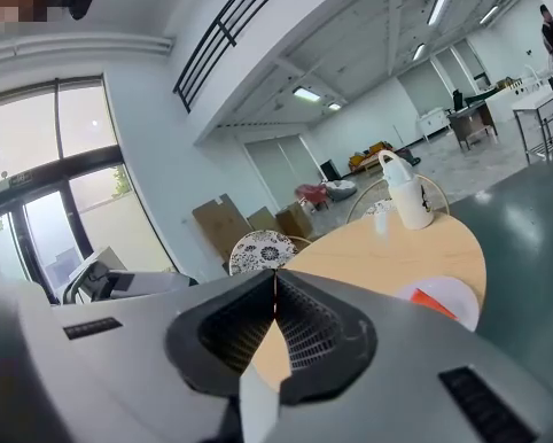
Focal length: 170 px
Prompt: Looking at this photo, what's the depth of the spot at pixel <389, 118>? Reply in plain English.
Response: That's 4.28 meters.

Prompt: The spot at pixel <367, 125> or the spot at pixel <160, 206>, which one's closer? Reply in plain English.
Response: The nearer one is the spot at pixel <160, 206>.

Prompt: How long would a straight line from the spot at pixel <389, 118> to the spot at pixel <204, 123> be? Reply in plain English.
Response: Close to 5.40 meters.

